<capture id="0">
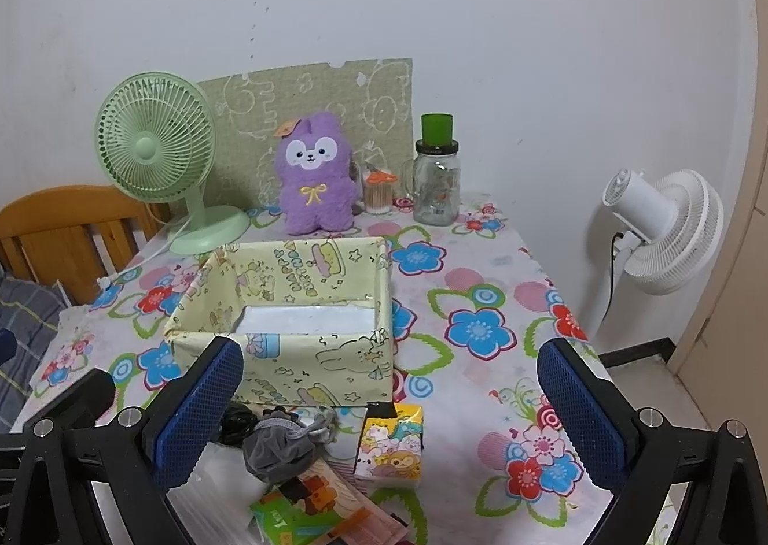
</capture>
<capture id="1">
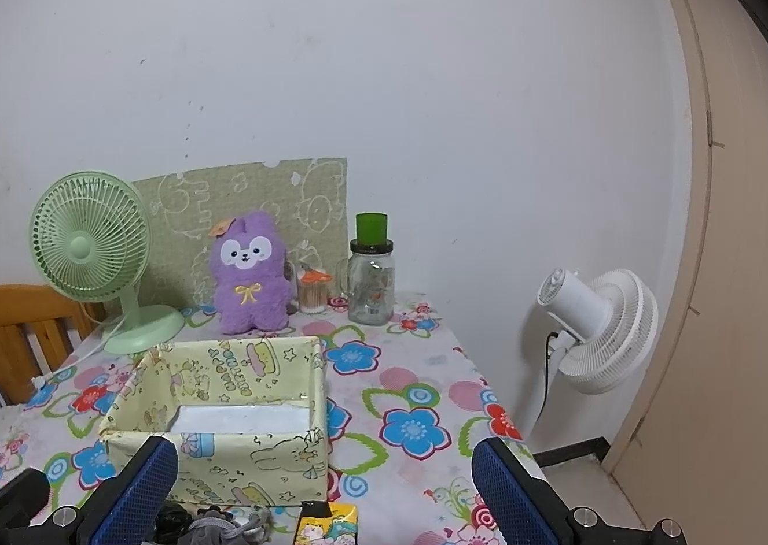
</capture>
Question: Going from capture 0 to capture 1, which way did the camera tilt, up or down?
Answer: up

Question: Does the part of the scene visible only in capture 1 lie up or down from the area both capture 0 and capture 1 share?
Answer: up

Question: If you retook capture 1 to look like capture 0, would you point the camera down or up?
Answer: down

